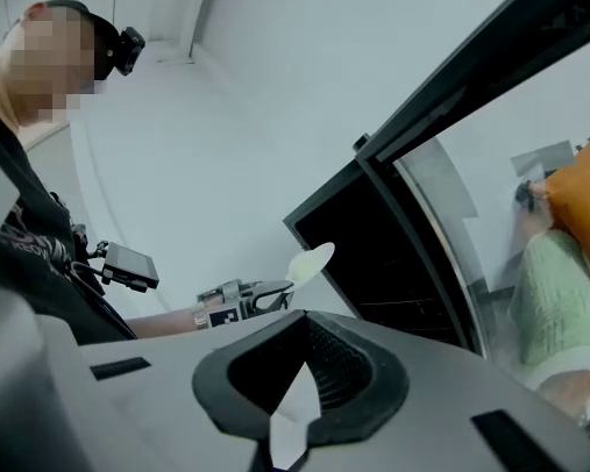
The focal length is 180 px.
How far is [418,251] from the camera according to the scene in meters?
0.24

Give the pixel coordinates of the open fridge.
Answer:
(386, 248)

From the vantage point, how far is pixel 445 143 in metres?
0.13

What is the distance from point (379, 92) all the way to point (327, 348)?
2.839ft

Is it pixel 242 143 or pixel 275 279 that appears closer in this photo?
pixel 275 279

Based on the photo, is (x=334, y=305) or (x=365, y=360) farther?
(x=334, y=305)

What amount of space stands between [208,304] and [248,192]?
2.293ft

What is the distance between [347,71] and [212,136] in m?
0.81

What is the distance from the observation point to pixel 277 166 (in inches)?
41.17

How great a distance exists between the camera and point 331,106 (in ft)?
2.32

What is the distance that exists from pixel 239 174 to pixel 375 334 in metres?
0.99

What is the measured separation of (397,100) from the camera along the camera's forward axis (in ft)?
1.72

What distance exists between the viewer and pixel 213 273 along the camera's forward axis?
2.359 ft

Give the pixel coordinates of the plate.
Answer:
[311, 264]

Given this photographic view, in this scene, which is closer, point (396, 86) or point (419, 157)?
point (419, 157)

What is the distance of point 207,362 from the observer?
0.180ft

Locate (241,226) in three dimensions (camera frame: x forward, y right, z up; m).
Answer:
(0.838, -0.260, 0.047)

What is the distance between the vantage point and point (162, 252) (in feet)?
2.11

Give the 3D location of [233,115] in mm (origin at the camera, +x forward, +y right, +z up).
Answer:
(1023, -432, 815)
